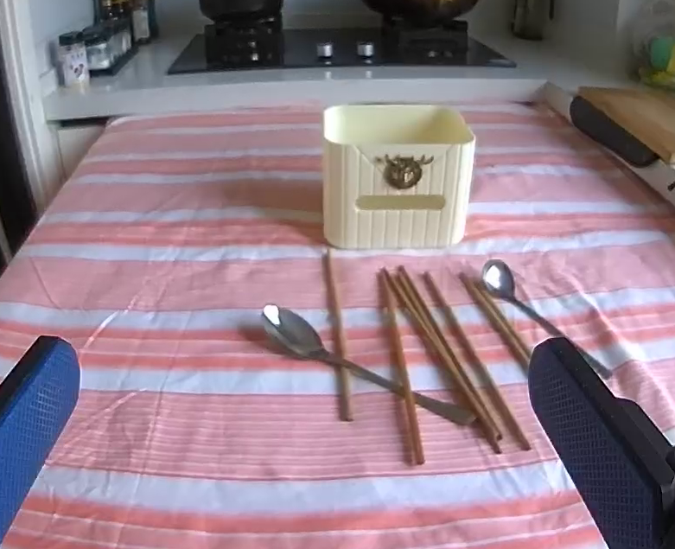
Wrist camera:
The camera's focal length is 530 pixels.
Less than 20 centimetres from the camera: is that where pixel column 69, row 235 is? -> No
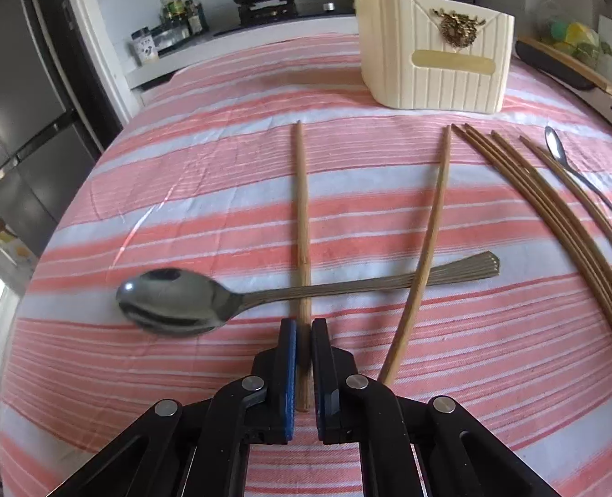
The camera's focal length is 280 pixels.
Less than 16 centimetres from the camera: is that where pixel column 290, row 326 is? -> Yes
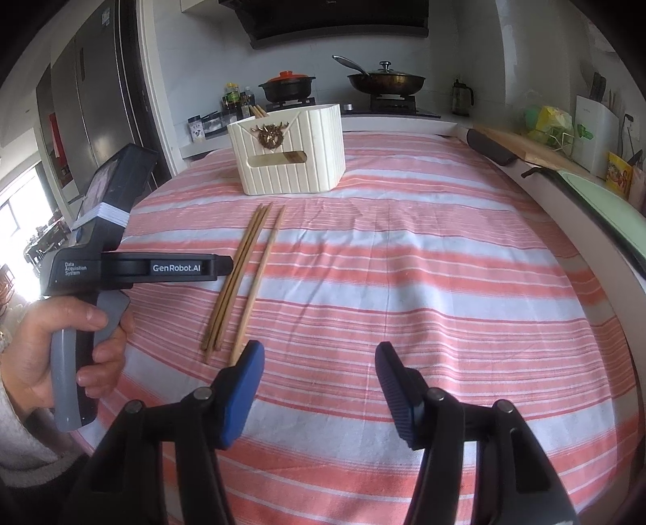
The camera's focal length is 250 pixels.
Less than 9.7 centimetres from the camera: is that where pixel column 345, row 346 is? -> No
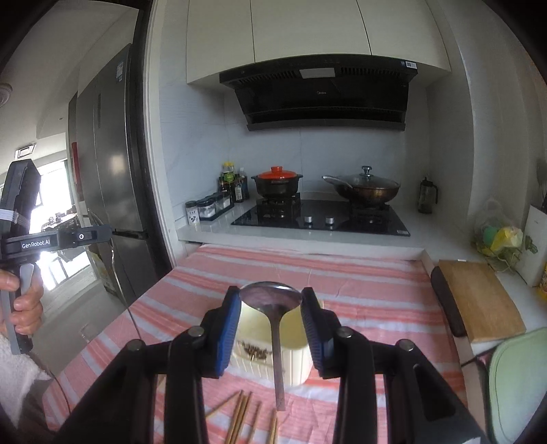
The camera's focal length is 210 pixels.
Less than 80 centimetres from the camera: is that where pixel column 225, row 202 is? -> No
